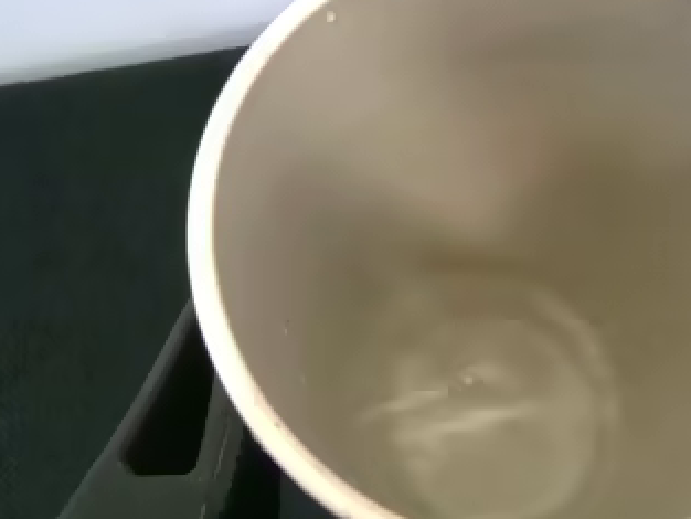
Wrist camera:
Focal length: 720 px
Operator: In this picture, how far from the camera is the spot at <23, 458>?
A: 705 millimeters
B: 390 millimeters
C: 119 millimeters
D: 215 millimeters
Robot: D
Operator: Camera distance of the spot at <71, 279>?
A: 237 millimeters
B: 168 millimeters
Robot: A
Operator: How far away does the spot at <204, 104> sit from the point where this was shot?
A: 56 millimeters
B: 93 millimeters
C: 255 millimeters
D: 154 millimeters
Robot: C
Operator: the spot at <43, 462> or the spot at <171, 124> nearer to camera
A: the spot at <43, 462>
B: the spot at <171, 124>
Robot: A
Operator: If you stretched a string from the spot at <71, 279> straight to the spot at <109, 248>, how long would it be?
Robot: 15 millimeters
